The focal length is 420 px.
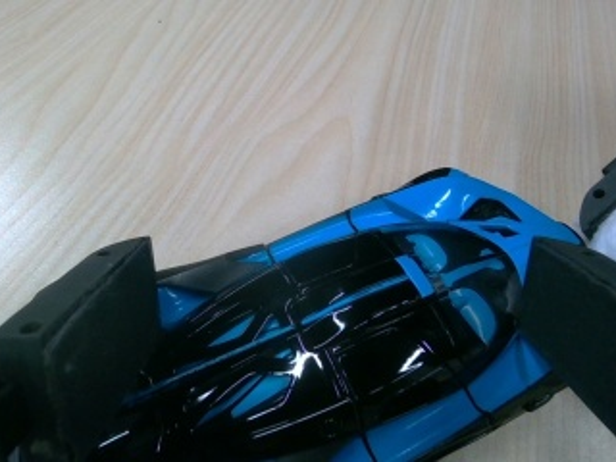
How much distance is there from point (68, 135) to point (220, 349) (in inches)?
5.24

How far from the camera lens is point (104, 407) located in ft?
0.214

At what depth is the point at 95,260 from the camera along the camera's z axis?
0.244 feet

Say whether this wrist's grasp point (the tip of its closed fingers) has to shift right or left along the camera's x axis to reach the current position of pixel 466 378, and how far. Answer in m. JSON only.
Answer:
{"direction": "right", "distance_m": 0.027}

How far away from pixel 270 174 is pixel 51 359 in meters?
0.115

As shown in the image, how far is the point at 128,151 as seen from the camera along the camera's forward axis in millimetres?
166

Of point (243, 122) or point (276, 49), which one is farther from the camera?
point (276, 49)

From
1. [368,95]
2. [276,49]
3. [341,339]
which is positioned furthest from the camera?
[276,49]

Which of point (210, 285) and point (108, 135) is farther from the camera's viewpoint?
point (108, 135)

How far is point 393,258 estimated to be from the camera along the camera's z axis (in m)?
0.097

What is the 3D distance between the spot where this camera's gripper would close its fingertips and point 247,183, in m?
0.058

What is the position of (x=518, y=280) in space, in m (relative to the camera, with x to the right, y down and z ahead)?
(0.054, 0.012, 0.107)

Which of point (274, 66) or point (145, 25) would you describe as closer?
point (274, 66)

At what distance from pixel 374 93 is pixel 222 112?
7.0cm

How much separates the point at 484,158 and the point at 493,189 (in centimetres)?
4.6

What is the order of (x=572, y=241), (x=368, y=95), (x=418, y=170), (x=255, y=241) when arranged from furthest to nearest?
(x=368, y=95) → (x=418, y=170) → (x=255, y=241) → (x=572, y=241)

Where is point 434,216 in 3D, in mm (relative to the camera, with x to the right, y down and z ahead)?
(36, -4, 119)

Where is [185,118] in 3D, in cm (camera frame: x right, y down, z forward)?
(-5.3, -4.9, 17.9)

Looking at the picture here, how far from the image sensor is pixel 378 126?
0.586ft

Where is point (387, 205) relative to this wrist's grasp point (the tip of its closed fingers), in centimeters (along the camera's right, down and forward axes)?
(1.6, -1.5, 0.6)

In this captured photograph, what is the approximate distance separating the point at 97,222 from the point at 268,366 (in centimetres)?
9.4

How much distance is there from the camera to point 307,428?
0.080 meters

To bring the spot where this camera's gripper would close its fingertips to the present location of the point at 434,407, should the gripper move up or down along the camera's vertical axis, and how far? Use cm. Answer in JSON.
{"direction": "down", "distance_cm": 2.9}

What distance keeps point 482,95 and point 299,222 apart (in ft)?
0.372

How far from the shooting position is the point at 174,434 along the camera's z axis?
0.255 feet

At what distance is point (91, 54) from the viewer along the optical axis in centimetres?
20.7

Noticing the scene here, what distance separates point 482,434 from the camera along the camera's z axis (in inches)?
3.59
